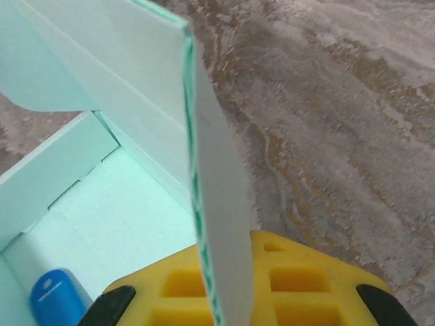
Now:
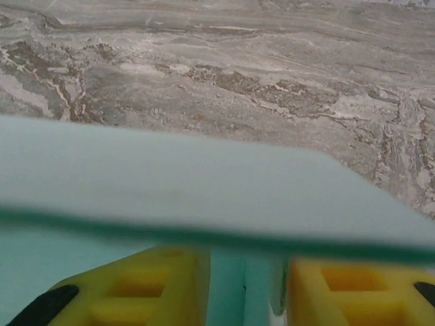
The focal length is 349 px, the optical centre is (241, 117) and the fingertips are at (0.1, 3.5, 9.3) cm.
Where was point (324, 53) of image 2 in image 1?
out of view
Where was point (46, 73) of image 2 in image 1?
[214, 20]
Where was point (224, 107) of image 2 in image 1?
[343, 100]
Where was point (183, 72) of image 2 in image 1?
[326, 45]
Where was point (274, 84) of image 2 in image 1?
[418, 87]
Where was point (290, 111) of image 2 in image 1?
[412, 129]
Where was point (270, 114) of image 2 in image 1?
[386, 125]
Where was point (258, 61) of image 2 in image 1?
[420, 48]
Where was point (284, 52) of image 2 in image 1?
out of view
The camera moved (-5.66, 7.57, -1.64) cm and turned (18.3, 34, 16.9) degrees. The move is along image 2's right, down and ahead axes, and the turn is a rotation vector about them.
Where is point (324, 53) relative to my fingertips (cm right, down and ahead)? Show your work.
Same point in image 1: out of view, so can't triangulate
Depth by eye ≈ 32.9 cm
Right of the camera = (x - centre x) × depth / focal length = (324 - 241) × 32.9 / 349 = 7.8 cm
Down from the camera = (y - centre y) × depth / focal length = (53 - 117) × 32.9 / 349 = -6.0 cm
From the fingertips = (right, down, depth) - fingertips = (7.8, -6.0, 32.9) - (0.1, 3.5, 9.3) = (7.7, -9.5, 23.6) cm
Between the fingers? no
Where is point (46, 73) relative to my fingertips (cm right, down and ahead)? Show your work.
Same point in image 1: (214, 20)
Lens distortion: small
Corrected for the turn = (214, 20) rotated by (-18.3, -34, -16.9) degrees = (-47, 177)
Shift in y = 177 - 73 = 104 px
Pixels from centre = 177 - 117 = 60 px
Depth = (focal length × move down - pixels from centre × move ahead) / shift = (349 × 7.57 - 60 × (-1.64)) / 104 = (2641.93 - (-98.4)) / 104 = 2740.33 / 104 = 26.3 cm
Right of the camera = (x - centre x) × depth / focal length = (46 - 241) × 26.3 / 349 = -14.7 cm
Down from the camera = (y - centre y) × depth / focal length = (73 - 117) × 26.3 / 349 = -3.3 cm
From the fingertips = (right, down, depth) - fingertips = (-14.7, -3.3, 26.3) - (0.1, 3.5, 9.3) = (-14.8, -6.8, 17.0) cm
Between the fingers? no
